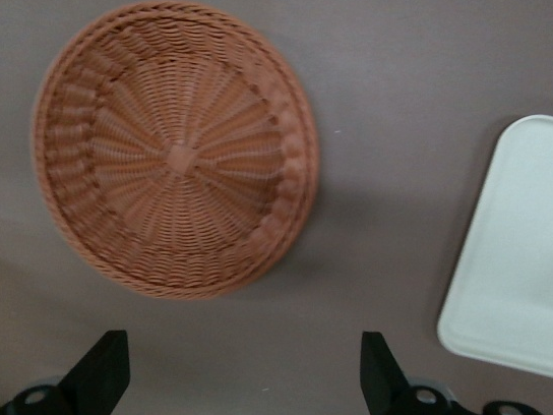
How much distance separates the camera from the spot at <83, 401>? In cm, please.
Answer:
It's roughly 11.4 cm from the lens.
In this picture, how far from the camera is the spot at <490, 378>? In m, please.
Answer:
It's 0.448 m away.
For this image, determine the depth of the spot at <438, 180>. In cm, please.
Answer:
It's 41.0 cm away.
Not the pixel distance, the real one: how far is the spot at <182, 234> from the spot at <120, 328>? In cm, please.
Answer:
~16.2 cm
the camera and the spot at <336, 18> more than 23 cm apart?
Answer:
yes
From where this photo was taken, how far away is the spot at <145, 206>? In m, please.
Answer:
The camera is 0.447 m from the spot at <145, 206>.
